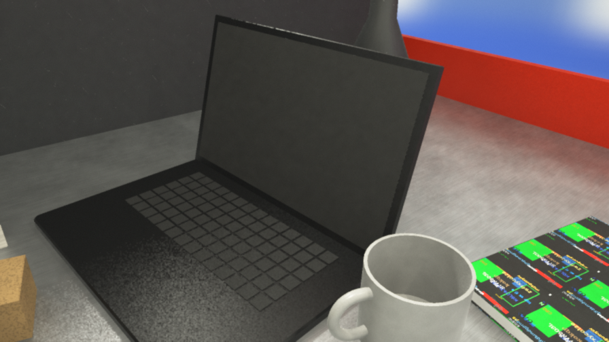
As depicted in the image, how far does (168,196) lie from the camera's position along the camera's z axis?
58.3 centimetres

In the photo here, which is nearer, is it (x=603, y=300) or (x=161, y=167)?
(x=603, y=300)

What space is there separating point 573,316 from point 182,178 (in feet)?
1.58

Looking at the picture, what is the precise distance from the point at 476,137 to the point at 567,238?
323 millimetres

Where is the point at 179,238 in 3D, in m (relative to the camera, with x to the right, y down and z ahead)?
(-0.140, 0.076, 0.505)

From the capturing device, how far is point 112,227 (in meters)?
0.52

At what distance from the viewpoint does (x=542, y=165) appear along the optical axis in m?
0.72

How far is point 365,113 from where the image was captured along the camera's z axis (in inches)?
18.46

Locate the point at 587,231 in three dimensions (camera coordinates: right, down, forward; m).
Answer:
(0.336, 0.072, 0.535)

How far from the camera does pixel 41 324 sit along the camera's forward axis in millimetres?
409

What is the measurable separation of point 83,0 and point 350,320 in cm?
61.6

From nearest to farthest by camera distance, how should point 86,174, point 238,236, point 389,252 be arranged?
1. point 389,252
2. point 238,236
3. point 86,174

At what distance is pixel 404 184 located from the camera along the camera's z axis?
1.461ft

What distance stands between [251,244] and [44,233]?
23.6cm

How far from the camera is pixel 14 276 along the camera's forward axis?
0.40 metres

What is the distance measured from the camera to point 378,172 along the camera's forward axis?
464 mm

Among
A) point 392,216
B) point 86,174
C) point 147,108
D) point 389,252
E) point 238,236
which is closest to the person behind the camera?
point 389,252

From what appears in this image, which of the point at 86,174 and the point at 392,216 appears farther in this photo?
the point at 86,174

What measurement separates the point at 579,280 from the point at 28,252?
0.58 meters

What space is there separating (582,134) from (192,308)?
74.6cm

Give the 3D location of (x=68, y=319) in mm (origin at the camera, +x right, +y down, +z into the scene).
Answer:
(-217, 137, 415)

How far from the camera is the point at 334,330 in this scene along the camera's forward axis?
364mm
